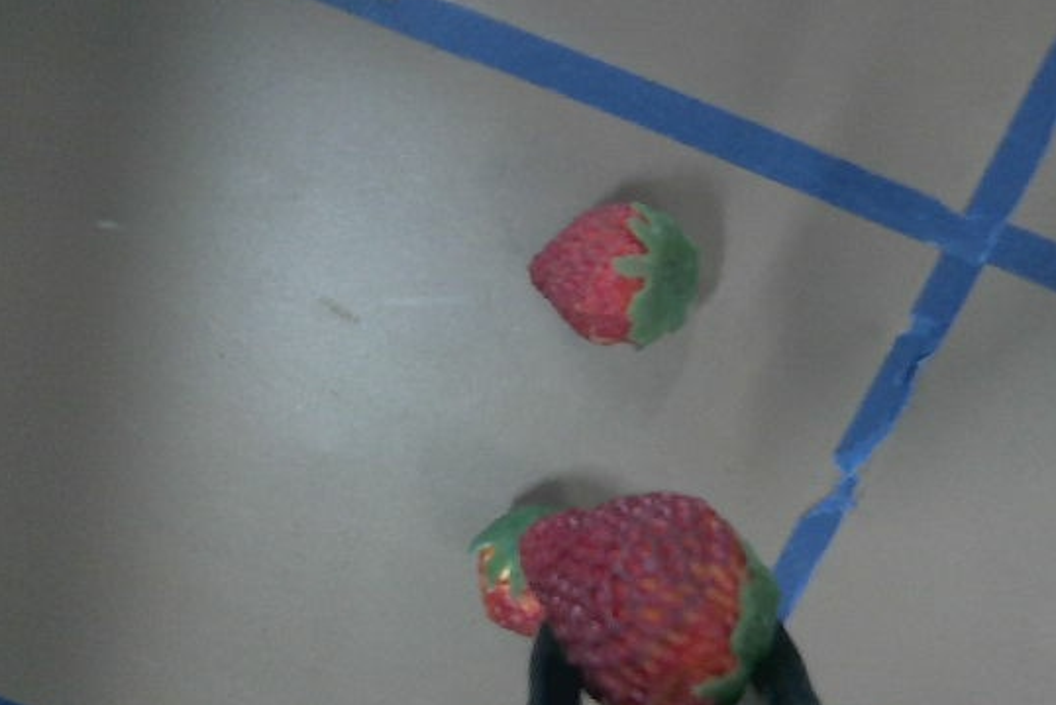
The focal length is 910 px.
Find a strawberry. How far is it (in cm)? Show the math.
Pixel: (617, 271)
Edges: (575, 219), (672, 330)
Apparent span = sqrt((672 - 575)^2 + (330 - 219)^2) = 147 px
Real span: about 3.1 cm
Distance = focal length * real span / apparent span = 910 * 3.1 / 147 = 19.2 cm
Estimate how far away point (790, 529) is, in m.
0.226
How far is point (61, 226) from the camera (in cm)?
22.1
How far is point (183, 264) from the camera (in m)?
0.220
